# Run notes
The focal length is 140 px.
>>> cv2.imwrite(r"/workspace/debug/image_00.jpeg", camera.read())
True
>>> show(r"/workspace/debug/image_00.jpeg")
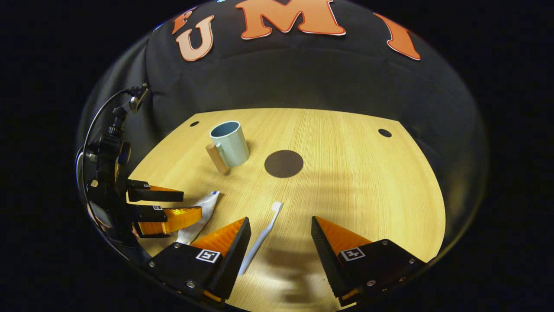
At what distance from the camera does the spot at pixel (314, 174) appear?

278 mm

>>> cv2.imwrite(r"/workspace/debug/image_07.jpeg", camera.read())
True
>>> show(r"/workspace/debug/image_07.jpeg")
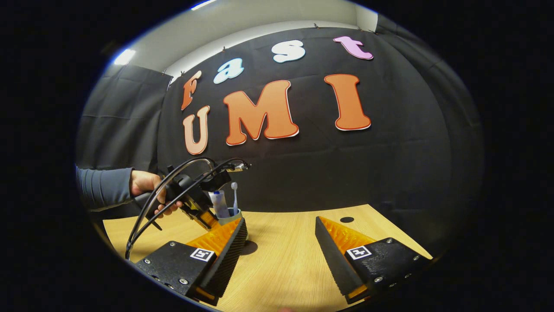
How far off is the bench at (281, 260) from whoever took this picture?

233 mm

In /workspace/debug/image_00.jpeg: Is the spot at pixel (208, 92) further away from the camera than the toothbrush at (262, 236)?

yes

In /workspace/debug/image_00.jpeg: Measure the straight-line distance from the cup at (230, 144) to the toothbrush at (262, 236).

208 mm

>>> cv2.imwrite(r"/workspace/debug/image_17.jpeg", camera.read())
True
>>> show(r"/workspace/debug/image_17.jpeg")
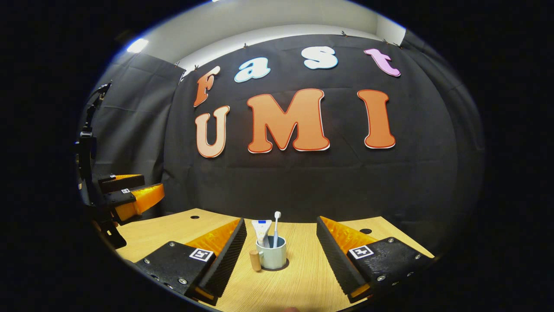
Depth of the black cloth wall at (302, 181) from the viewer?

560 mm

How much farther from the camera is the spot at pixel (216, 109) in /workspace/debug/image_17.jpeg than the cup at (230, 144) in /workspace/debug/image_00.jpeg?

424 mm

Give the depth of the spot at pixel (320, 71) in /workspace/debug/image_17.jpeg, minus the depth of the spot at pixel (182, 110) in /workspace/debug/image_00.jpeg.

-236 mm

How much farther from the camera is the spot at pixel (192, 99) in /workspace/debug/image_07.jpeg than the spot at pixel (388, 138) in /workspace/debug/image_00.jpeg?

410 mm

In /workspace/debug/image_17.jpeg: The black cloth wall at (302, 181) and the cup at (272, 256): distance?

366 mm

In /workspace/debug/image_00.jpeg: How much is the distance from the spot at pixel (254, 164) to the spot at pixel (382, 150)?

349 mm

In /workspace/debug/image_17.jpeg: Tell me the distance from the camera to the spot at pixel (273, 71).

574 mm

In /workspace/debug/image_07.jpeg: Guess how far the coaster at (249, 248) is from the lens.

294 mm

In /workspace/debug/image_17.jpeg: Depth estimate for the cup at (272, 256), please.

246 mm

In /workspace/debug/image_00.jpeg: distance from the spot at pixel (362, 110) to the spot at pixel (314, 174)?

390 mm

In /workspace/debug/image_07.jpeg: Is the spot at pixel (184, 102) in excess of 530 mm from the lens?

yes

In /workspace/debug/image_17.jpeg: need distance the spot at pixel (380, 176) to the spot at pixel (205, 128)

951 mm

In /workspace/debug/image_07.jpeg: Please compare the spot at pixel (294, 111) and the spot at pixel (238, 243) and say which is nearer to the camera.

the spot at pixel (238, 243)

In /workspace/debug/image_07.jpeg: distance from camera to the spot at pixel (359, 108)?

446 mm

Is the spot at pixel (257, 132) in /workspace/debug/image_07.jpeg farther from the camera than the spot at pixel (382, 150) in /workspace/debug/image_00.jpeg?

yes

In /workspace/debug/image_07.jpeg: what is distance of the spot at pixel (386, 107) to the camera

404 mm

